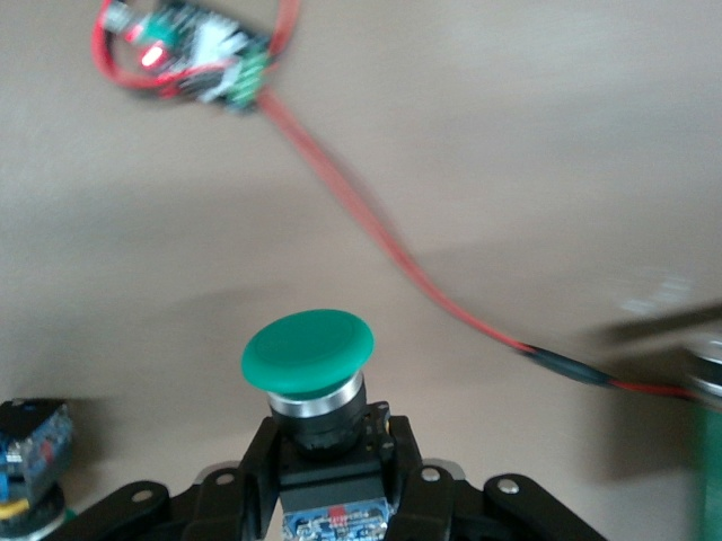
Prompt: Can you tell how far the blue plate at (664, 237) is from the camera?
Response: I can't tell, because I don't see any blue plate.

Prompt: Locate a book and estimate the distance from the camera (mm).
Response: I can't spot any book.

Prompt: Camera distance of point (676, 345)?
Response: Approx. 256 millimeters

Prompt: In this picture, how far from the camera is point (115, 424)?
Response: Approx. 239 millimeters

